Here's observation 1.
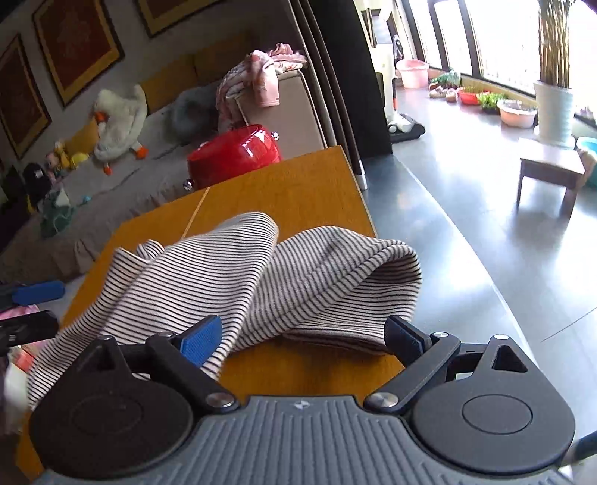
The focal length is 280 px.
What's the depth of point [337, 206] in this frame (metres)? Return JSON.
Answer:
{"value_m": 0.309}
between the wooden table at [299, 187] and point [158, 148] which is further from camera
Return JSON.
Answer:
{"value": "point [158, 148]"}
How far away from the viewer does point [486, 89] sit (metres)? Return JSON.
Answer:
{"value_m": 1.880}
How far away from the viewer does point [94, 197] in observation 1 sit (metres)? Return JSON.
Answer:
{"value_m": 1.092}
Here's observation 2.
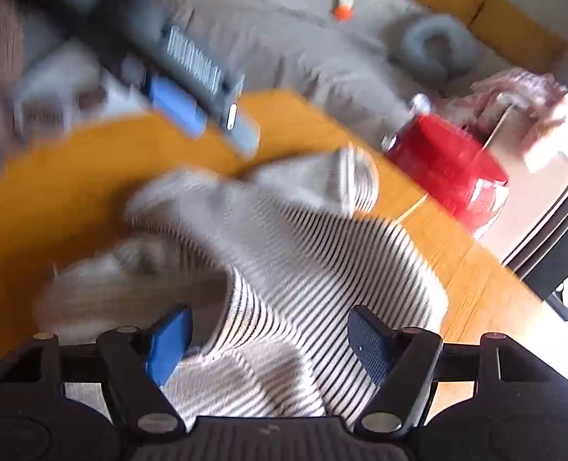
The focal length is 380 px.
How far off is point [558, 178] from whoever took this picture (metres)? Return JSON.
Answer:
{"value_m": 0.719}
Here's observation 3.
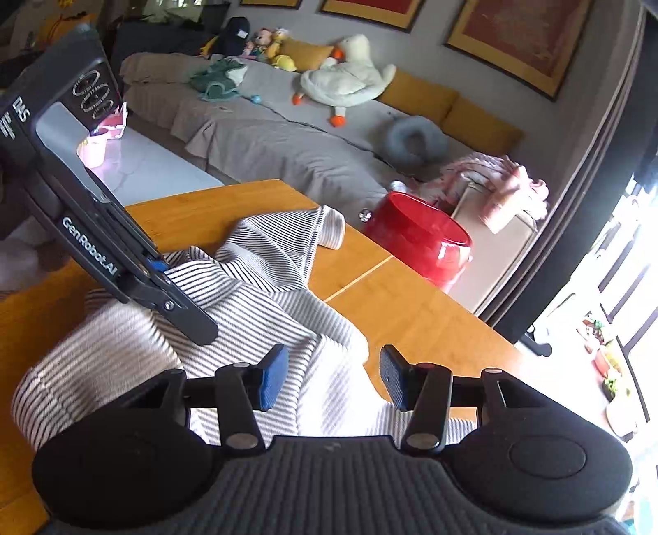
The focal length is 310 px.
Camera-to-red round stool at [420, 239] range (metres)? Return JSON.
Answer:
{"value_m": 0.596}
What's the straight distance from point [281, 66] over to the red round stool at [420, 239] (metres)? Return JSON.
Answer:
{"value_m": 1.727}
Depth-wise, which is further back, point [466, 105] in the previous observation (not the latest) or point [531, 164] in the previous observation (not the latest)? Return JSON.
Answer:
{"value": "point [466, 105] in the previous observation (not the latest)"}
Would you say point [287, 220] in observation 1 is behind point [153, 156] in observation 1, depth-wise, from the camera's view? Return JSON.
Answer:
{"value": false}
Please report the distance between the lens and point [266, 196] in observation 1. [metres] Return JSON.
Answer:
{"value_m": 0.368}
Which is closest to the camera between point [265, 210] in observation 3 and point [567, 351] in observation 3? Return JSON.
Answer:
{"value": "point [265, 210] in observation 3"}
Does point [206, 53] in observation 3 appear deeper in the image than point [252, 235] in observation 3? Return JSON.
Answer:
{"value": true}
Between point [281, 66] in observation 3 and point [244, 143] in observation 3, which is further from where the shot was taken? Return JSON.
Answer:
{"value": "point [281, 66] in observation 3"}
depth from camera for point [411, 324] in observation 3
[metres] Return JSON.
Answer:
{"value_m": 0.367}
